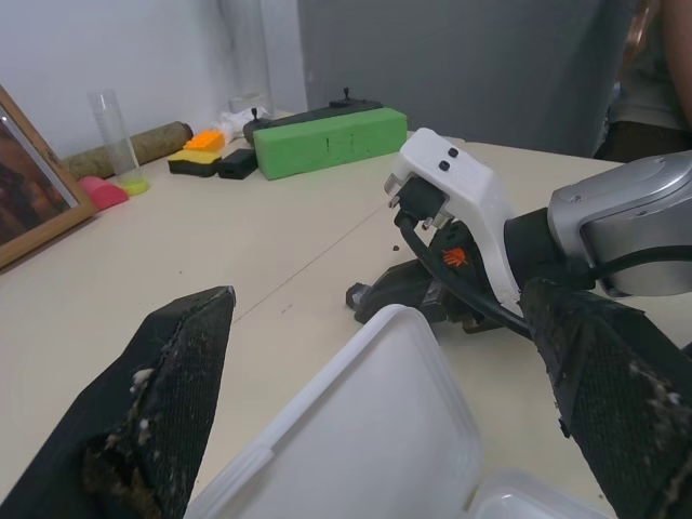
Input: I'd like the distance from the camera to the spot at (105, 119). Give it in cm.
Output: 50.5 centimeters
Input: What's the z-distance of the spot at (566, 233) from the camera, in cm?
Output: 19.9 centimeters
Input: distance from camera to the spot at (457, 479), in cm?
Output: 18.9 centimeters
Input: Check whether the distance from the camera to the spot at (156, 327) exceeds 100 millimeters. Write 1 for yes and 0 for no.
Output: 0
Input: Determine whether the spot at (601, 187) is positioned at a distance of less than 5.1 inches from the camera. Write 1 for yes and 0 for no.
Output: 0
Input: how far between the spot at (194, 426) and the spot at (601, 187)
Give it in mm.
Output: 201 millimeters
